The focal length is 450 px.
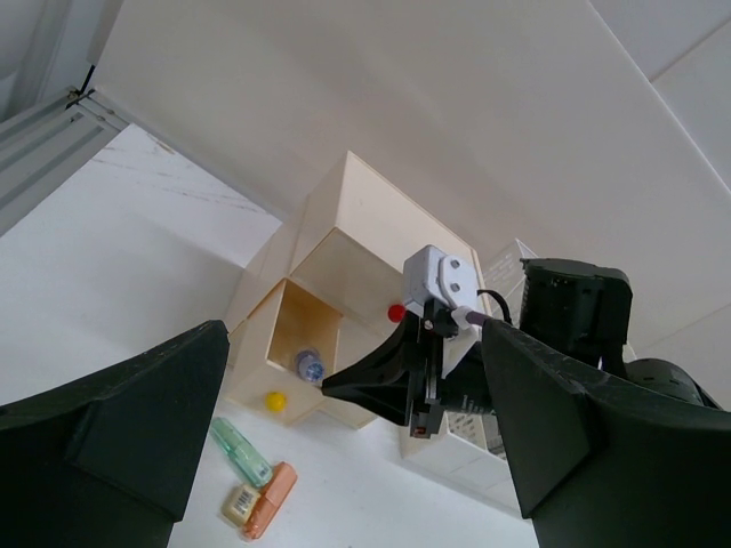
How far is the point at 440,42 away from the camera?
62.2cm

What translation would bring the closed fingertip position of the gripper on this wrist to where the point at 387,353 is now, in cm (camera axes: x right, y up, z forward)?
(2.0, -4.0, 19.4)

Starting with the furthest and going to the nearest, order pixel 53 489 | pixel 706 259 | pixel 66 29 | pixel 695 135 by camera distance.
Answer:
pixel 706 259
pixel 695 135
pixel 66 29
pixel 53 489

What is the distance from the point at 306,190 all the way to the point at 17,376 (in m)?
0.503

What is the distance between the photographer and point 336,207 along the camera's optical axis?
1.430 ft

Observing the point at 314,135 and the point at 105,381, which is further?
the point at 314,135

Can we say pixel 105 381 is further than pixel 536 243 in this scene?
No

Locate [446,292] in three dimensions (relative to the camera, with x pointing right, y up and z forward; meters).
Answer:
(0.046, -0.007, 0.266)

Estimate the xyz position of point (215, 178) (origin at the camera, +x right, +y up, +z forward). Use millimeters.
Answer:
(-251, 167, 729)

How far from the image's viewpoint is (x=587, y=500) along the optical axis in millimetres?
77

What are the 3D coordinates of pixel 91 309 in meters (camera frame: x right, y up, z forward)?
(-0.286, -0.030, 0.457)

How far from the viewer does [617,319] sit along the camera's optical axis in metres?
0.294

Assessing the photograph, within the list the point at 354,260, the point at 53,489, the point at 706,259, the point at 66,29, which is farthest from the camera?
the point at 706,259

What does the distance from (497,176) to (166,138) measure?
1.803ft

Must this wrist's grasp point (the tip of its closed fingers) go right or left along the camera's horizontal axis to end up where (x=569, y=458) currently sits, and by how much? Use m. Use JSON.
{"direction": "right", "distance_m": 0.044}

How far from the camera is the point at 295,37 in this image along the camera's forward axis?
62.3 centimetres

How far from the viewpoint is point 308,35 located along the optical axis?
621 mm

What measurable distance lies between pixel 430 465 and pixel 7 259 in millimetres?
570

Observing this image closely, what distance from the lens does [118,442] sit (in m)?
0.085

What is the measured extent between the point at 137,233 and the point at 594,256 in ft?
2.547

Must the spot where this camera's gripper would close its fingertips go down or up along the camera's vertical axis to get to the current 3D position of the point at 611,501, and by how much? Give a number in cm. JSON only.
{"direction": "down", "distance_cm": 1.9}

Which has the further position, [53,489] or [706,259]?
[706,259]

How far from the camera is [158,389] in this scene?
0.330ft

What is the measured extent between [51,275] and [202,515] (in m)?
0.282

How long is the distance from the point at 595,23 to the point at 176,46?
58.6 centimetres

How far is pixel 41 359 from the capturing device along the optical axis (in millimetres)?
399

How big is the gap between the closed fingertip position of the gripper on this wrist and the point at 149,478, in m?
0.073
